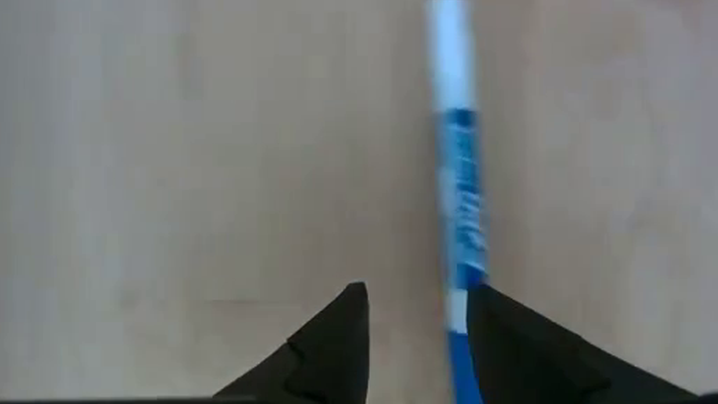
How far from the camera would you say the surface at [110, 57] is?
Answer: I'd say 4.5 inches.
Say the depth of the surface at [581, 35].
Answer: The surface at [581, 35] sits about 4.5 inches away.
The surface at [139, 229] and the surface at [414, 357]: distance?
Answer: I get 3.1 inches.
